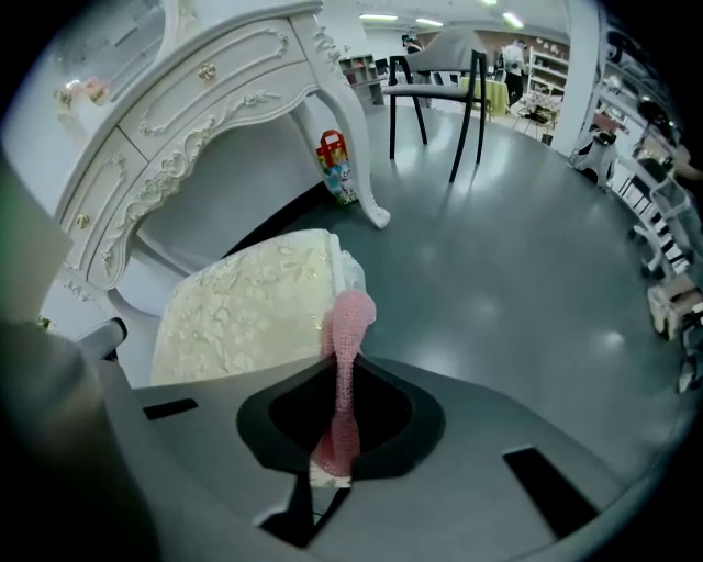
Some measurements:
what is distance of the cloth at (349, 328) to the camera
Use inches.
About 3.9 in from the camera.
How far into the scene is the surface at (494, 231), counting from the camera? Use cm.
It's about 54.0 cm away.
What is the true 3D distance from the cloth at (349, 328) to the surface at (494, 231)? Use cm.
Somewhere around 77.0 cm.
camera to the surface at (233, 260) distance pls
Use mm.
I'd say 181 mm.
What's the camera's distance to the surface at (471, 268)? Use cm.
The camera is 51.0 cm from the surface at (471, 268).
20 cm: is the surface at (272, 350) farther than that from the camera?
no
